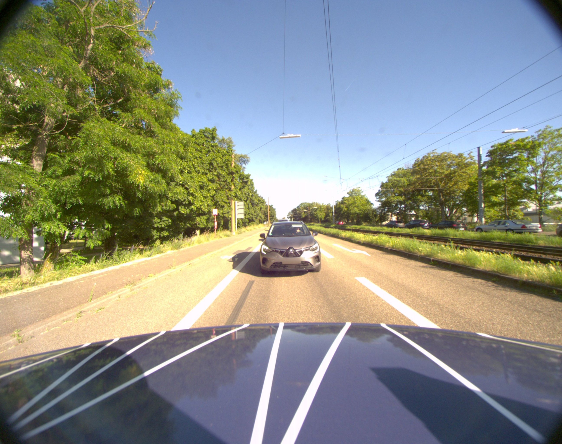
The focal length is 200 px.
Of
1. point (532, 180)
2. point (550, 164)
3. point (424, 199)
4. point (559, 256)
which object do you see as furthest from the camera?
point (424, 199)

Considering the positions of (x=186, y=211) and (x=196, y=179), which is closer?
(x=186, y=211)

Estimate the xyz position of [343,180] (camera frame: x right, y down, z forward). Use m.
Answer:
(8.47, -6.06, 27.08)

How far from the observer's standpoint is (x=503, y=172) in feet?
72.9

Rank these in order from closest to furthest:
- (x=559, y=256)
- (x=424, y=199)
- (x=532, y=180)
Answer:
(x=559, y=256)
(x=532, y=180)
(x=424, y=199)

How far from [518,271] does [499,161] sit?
3050cm

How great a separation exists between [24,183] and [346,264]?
994cm

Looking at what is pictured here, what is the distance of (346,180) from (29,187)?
25.6 metres

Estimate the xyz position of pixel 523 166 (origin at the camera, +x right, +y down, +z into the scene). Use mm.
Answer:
(26333, -6305, 21525)

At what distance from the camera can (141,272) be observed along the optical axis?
23.0 feet

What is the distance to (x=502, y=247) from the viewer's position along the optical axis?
10.7m

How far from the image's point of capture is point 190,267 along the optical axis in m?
7.95

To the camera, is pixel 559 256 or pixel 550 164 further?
pixel 550 164

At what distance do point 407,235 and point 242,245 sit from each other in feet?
50.8

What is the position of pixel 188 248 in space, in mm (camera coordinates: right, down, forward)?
(-6308, 1665, 13364)

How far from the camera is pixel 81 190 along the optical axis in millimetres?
7168

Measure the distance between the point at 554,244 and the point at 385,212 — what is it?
46.2 metres

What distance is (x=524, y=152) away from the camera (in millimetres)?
25249

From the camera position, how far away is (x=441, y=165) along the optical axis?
103 feet

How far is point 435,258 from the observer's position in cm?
685

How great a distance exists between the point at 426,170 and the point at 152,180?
37.2 meters

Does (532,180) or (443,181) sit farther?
(443,181)

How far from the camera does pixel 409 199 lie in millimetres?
46439
